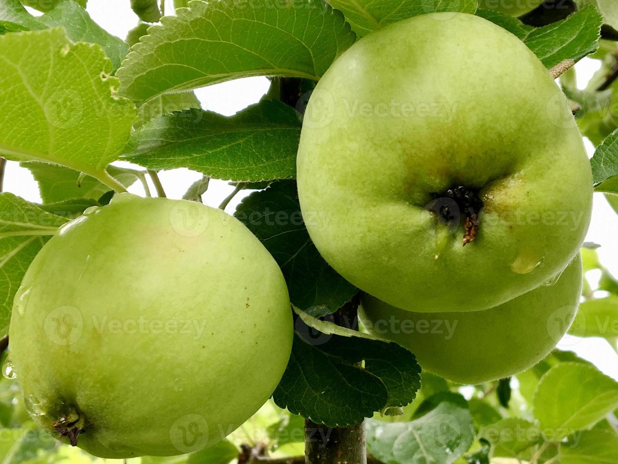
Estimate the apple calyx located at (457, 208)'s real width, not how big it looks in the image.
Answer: 1.4 cm
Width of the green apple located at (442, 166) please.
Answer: 7.6 cm
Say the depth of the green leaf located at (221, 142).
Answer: 30.6 cm
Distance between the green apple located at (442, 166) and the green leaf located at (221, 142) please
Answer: 8.7 cm
